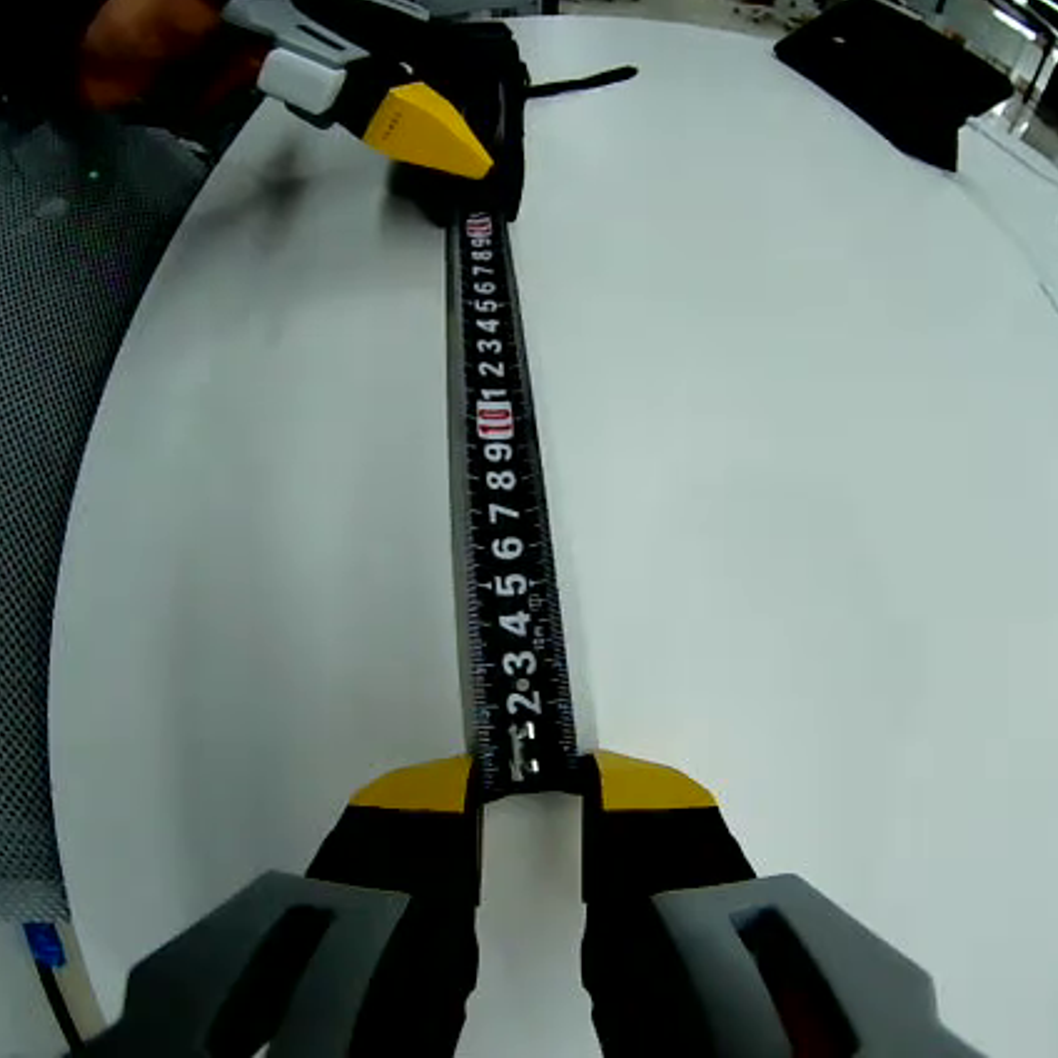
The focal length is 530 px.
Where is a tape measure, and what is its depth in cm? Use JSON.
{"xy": [525, 752], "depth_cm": 10.6}
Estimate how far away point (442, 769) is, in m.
0.092
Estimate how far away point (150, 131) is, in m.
0.225
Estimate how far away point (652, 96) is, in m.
0.270
